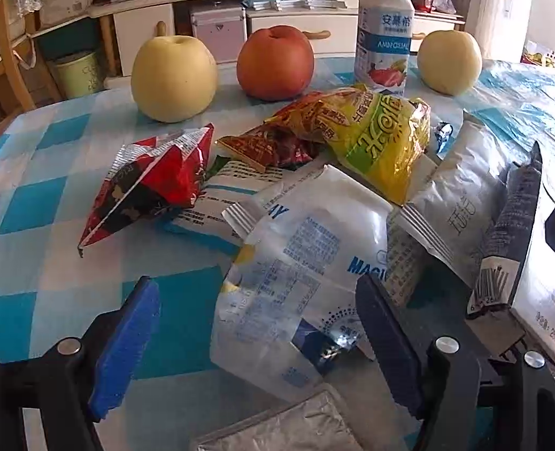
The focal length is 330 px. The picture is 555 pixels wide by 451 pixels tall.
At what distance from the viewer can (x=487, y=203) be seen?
0.151 meters

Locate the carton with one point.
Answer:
(545,273)

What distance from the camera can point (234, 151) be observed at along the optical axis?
0.708 feet

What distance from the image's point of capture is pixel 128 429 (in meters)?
0.111

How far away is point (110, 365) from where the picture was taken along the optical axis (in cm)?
6.9

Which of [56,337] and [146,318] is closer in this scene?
[146,318]

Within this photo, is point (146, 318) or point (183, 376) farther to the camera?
point (183, 376)

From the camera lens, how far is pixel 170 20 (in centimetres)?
105.2

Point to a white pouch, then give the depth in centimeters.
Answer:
(460, 193), 14.9 centimeters

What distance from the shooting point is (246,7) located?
1.142 meters

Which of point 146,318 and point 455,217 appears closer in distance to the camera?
point 146,318

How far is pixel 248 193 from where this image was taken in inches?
7.03

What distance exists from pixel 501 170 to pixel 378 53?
0.169 meters

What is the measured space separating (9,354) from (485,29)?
1994 mm

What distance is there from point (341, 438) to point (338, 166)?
0.133 m

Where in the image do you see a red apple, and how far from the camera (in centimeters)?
(275, 61), 26.3 centimeters

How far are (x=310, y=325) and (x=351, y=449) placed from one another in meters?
0.056

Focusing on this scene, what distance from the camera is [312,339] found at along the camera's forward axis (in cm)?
11.6

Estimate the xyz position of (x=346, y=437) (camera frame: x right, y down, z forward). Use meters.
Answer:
(0.028, 0.085, 0.108)

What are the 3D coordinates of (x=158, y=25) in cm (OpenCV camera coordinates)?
(-46.2, -78.0, 105.1)

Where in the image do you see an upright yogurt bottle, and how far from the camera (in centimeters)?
[385,32], 25.4 centimeters

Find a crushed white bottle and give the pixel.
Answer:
[283,273]

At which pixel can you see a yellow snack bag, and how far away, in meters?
(375, 134), 0.166 meters
